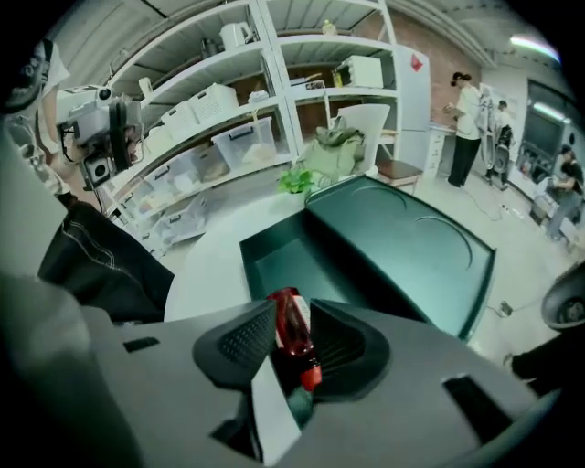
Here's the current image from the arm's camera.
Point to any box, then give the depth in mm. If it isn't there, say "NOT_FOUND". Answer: 273,260, 230 millimeters
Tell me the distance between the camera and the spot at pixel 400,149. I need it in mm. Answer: 1065
